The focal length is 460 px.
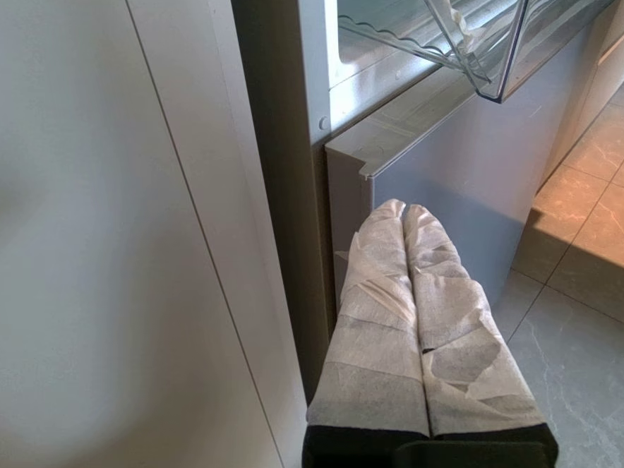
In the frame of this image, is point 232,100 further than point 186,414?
No

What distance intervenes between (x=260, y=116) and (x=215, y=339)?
195mm

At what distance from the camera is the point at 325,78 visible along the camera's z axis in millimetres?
351

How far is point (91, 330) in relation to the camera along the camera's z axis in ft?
1.000

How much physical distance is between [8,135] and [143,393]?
224 millimetres

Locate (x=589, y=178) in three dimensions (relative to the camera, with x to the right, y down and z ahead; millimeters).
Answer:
(955, -194, 1496)

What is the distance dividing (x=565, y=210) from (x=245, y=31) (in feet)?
4.502

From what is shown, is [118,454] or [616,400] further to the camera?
[616,400]

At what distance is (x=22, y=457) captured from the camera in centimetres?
30.8

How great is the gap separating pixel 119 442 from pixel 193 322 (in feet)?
0.355

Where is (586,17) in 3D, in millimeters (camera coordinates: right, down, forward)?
(380, -301, 604)

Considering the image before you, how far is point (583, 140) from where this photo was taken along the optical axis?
1645 mm

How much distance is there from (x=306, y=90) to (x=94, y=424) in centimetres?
28.5

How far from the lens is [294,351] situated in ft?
1.808

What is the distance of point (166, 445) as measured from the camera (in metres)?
0.424

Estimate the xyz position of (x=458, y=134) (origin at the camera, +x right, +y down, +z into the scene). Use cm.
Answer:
(14.4, -9.8, 44.3)

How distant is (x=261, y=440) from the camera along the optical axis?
580 millimetres

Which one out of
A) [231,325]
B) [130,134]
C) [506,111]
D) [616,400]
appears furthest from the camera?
[616,400]

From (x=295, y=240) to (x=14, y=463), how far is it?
0.259 meters

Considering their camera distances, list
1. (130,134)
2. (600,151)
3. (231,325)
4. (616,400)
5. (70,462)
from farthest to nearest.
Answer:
(600,151) → (616,400) → (231,325) → (70,462) → (130,134)

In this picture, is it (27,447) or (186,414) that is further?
(186,414)

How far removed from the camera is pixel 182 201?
1.033ft

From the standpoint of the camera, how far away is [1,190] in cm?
23.0
